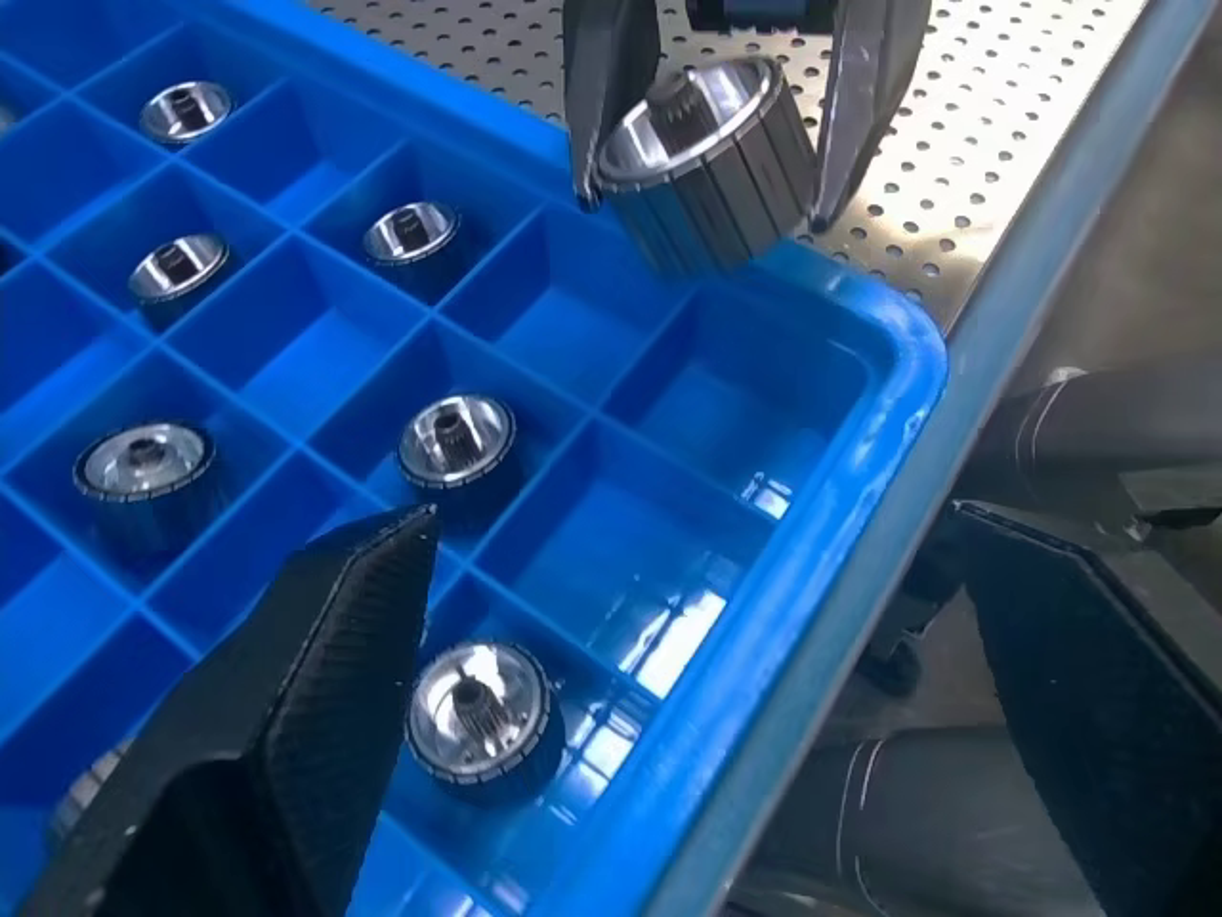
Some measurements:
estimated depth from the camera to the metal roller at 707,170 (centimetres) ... 12.8
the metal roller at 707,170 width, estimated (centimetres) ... 3.7
